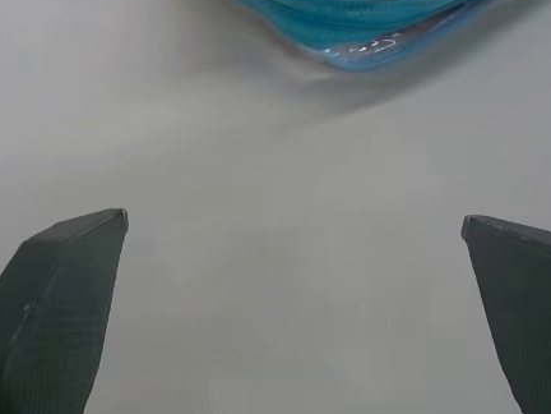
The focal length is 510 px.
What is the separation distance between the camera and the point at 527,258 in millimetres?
79

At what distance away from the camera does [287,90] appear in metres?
0.20

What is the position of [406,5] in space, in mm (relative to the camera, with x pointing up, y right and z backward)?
(73, 47, -182)

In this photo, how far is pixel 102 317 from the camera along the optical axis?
87 millimetres

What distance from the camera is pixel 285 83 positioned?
0.20 m

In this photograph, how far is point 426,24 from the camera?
0.634 ft

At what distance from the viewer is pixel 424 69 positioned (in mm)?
199

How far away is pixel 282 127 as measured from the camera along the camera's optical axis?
0.629 feet

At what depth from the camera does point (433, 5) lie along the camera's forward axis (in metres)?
0.18

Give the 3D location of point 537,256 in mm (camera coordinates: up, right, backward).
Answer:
(-7, 40, -77)

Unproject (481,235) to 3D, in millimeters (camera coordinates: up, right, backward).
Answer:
(-5, 38, -94)

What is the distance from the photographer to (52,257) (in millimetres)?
69

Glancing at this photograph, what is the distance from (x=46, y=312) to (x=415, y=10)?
168 millimetres

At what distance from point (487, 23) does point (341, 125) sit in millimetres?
81
